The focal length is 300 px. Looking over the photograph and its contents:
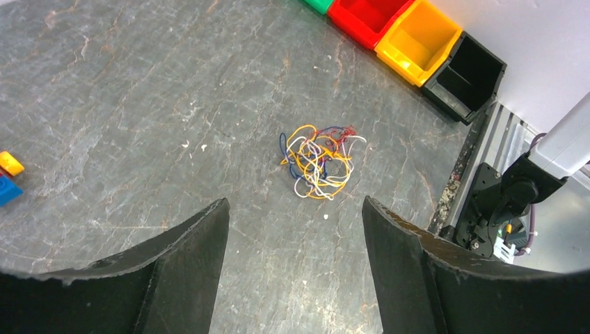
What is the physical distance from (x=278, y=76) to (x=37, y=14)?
0.365 metres

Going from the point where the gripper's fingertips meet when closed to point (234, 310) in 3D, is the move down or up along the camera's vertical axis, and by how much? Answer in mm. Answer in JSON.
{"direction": "down", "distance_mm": 151}

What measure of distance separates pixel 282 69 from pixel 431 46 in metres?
0.381

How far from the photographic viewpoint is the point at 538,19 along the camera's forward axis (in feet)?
1.855

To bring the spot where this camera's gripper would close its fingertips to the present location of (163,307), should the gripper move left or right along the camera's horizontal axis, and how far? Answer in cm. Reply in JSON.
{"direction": "left", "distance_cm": 3.3}

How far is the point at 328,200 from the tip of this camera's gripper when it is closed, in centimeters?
31.1

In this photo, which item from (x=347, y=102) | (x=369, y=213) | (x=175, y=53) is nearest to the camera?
(x=369, y=213)

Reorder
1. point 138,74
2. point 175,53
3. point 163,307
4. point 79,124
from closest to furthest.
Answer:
point 163,307 < point 79,124 < point 138,74 < point 175,53

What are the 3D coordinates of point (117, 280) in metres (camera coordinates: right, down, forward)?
(-0.035, 0.022, 0.057)

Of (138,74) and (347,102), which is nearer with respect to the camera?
(138,74)

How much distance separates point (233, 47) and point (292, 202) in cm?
29.5

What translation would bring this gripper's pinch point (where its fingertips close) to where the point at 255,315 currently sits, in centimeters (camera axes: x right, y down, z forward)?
(-5.1, 15.9, 21.1)

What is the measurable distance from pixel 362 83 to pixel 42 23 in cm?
52.3

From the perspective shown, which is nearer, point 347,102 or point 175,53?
point 175,53

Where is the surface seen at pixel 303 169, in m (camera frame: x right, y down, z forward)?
(0.005, 0.003, 0.436)

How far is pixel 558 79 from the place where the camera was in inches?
24.06

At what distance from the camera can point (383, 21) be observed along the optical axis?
0.677 m

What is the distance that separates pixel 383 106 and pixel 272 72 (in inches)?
8.73

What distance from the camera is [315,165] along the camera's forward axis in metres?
0.411

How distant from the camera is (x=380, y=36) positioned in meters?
0.585

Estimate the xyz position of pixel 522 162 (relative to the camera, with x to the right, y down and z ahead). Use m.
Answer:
(0.326, -0.007, 0.433)

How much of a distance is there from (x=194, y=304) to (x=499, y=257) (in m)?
0.566

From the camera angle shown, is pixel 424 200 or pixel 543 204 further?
pixel 543 204

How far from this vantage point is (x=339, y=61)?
1.951 feet

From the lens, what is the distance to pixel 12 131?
14.23 inches

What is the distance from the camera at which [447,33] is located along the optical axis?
0.654 m

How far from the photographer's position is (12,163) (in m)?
0.328
